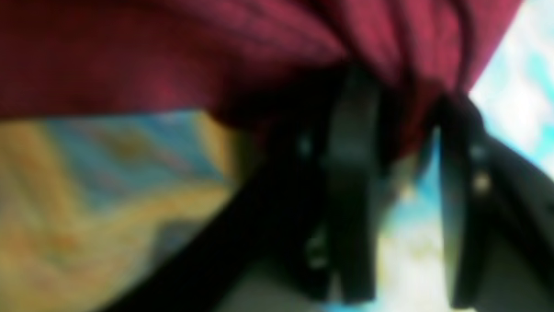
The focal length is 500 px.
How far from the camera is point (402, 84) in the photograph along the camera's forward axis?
100 millimetres

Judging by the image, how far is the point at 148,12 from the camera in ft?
0.312

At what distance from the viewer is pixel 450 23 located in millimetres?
96

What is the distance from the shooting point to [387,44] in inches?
3.83

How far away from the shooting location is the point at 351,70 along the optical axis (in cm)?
9.9

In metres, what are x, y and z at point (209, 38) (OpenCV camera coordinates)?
(-0.011, -0.021, 0.097)

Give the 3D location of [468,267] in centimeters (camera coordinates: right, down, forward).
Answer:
(3.4, 2.0, 8.5)

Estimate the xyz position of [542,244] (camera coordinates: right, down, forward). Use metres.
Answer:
(0.037, 0.013, 0.065)

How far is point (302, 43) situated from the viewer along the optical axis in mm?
99

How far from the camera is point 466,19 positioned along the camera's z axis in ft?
0.307

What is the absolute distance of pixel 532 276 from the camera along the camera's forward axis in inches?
2.61

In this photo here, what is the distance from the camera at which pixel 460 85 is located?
98 mm
